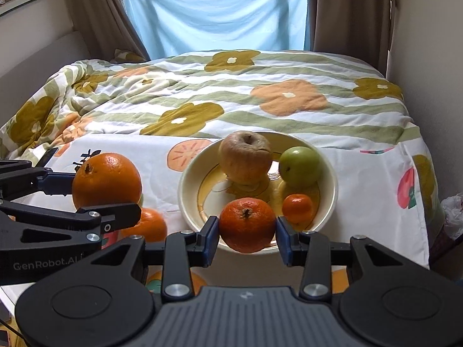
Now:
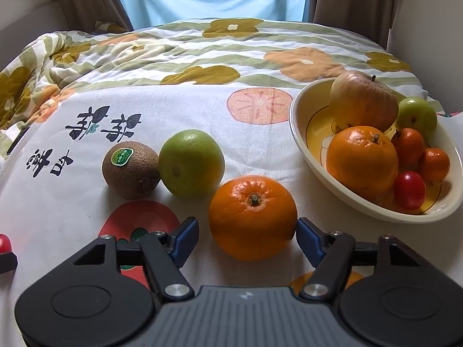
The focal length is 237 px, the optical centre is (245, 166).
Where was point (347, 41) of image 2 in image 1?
[338, 68]
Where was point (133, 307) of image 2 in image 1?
on the gripper
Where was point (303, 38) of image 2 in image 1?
[293, 69]
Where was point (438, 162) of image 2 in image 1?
[296, 207]
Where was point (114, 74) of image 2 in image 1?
[125, 107]
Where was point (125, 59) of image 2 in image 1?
[135, 92]
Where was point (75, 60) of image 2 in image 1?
[94, 90]
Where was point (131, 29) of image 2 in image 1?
[148, 58]
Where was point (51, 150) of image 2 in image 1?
hidden
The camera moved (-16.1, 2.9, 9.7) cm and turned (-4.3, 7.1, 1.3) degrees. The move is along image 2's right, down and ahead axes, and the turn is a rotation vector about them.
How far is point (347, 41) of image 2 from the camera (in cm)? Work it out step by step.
Same point in image 1: (338, 68)
Lens distortion: too large to triangulate
Depth ≈ 91.8 cm
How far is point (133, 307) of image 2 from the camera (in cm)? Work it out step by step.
Same point in image 1: it moves with the camera, so can't triangulate
Depth ≈ 4.6 cm
